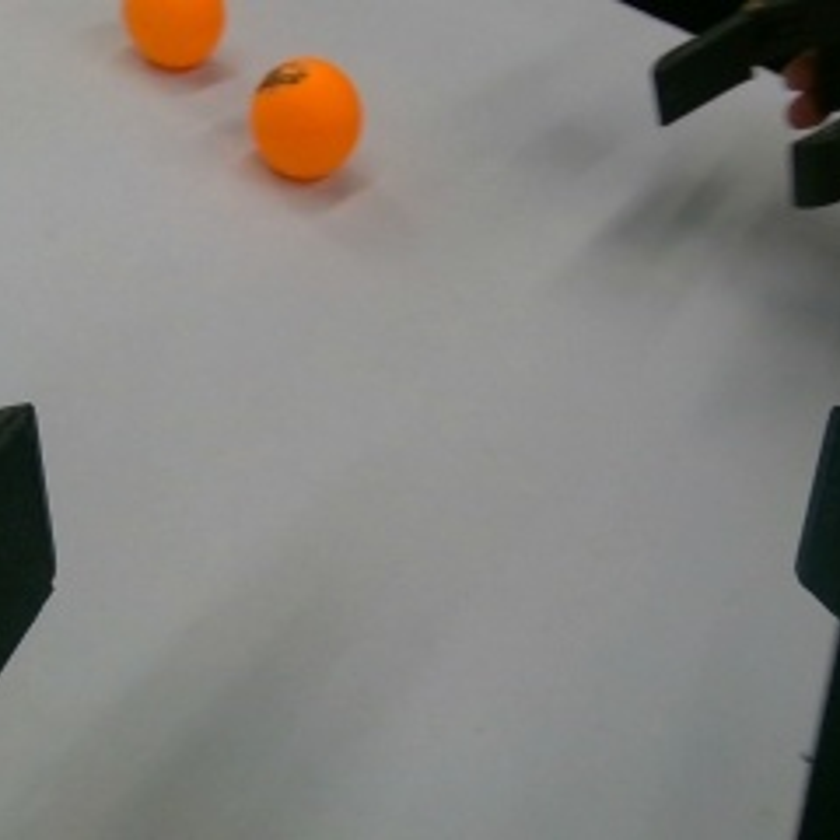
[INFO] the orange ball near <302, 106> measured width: 3.9cm
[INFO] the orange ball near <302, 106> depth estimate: 25.3cm
